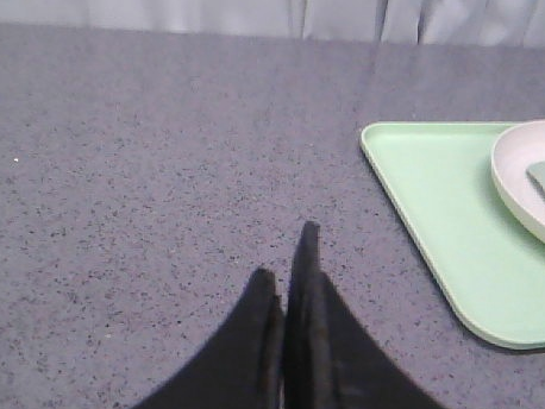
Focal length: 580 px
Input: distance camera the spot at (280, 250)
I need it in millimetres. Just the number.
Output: 420
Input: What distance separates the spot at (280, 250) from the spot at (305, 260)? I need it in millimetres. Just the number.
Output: 303
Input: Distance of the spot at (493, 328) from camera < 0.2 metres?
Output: no
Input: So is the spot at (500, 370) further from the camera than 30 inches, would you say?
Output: no
